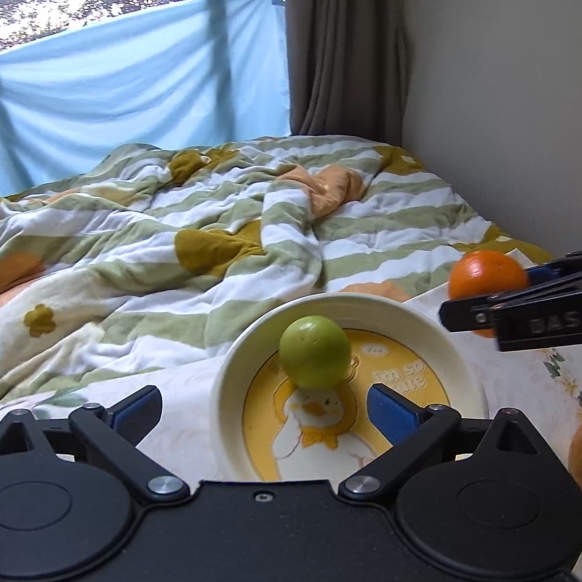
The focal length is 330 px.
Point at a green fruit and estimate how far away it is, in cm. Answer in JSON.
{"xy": [315, 351], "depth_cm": 21.7}
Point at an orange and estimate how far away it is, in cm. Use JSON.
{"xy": [485, 275], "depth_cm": 16.0}
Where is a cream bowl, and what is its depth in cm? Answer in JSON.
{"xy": [468, 371], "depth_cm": 21.4}
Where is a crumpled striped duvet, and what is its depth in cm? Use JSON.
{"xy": [156, 250], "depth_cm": 58.9}
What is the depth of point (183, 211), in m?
0.766
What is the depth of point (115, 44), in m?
0.817
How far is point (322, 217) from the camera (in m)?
0.724
